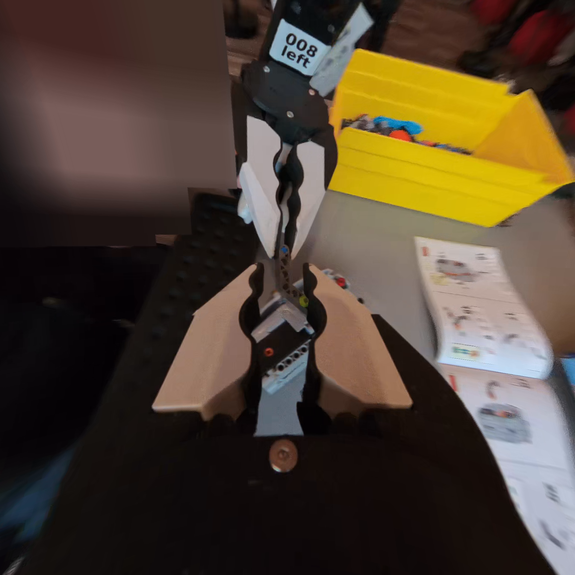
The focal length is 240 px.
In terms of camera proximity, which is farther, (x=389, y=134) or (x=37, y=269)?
(x=389, y=134)

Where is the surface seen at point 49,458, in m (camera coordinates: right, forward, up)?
(-0.255, 0.259, -0.183)

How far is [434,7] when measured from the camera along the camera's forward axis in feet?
9.670

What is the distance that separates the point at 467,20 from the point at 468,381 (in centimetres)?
468.0

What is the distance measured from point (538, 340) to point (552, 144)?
0.261m

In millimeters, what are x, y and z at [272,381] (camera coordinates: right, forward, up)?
(-12, 195, -77)

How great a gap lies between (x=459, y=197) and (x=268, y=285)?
0.973 feet

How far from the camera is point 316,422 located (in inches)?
9.19

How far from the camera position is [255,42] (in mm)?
1992

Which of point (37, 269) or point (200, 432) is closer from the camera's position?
point (200, 432)

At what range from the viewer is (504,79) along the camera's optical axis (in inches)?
87.88

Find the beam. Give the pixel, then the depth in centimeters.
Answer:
[287,286], 15.6 centimeters

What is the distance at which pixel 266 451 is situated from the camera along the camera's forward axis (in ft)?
0.168

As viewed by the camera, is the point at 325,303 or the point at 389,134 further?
the point at 389,134

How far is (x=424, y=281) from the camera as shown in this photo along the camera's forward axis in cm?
31.6

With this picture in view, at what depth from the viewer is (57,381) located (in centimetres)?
24.2

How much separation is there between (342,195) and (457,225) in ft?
0.608

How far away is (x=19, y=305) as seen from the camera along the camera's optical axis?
21.8 centimetres
